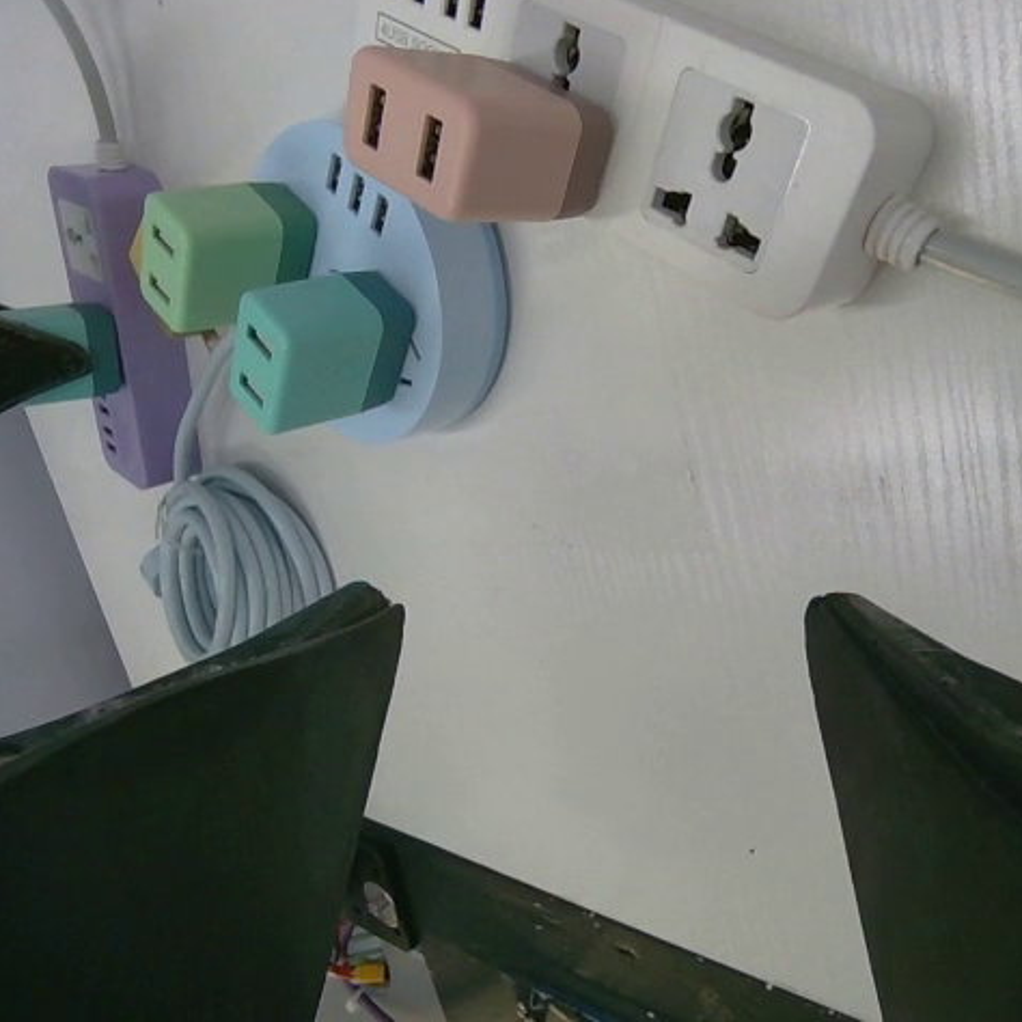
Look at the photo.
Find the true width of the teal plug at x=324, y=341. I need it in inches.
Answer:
~2.1 in
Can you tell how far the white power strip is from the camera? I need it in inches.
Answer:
~6.9 in
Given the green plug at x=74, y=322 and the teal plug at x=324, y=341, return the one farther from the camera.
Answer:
the green plug
